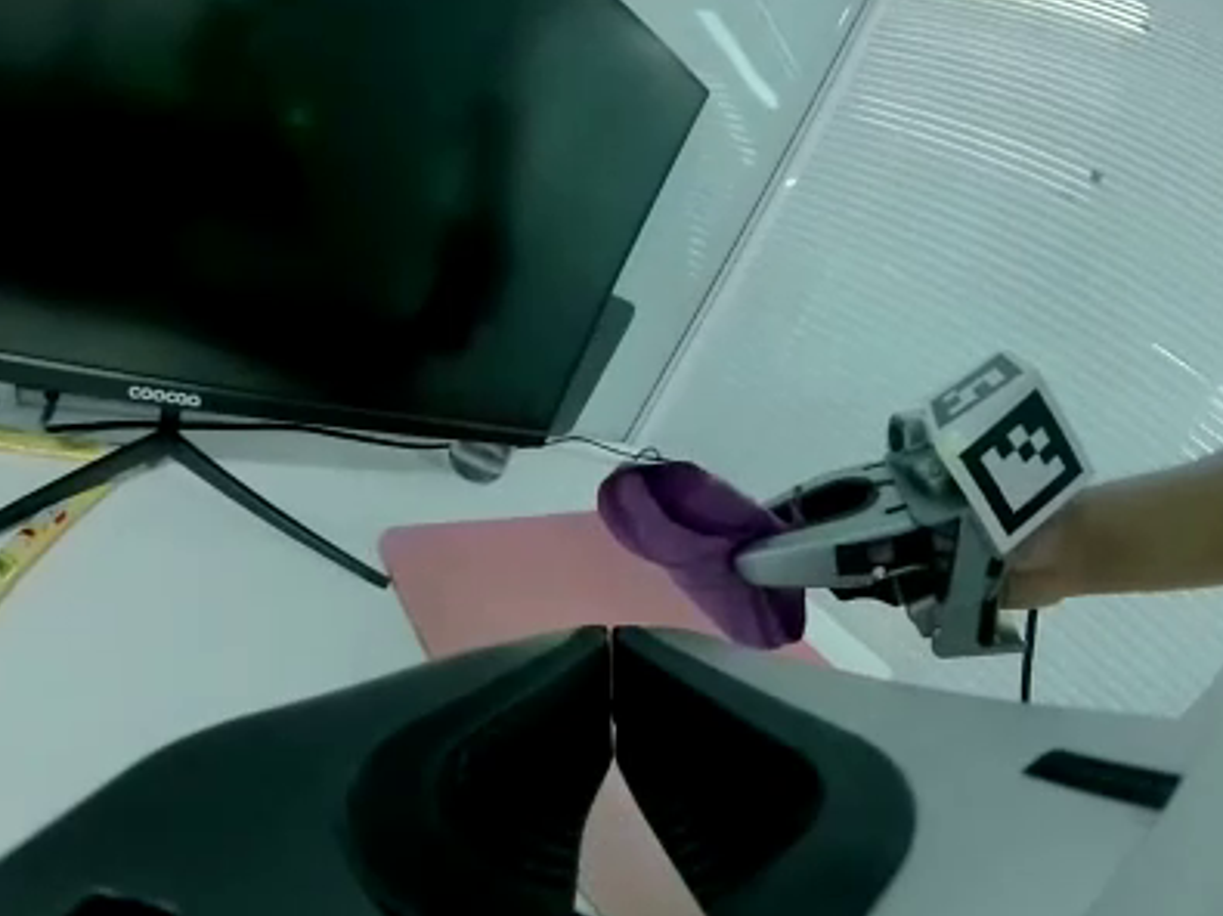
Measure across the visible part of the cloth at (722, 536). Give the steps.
True span ≈ 6.9 cm
Edge pixels: (678, 587), (754, 501)
Apparent span = √((754 - 678)² + (587 - 501)²) = 115 px
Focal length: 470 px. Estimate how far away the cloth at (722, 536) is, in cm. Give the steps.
Depth = focal length · true span / apparent span = 470 · 6.9 / 115 = 28.2 cm
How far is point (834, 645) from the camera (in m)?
0.57
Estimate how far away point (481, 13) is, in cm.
23.2
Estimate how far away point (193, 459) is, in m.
0.29
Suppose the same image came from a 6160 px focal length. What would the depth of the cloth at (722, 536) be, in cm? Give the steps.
Depth = focal length · true span / apparent span = 6160 · 6.9 / 115 = 369.6 cm
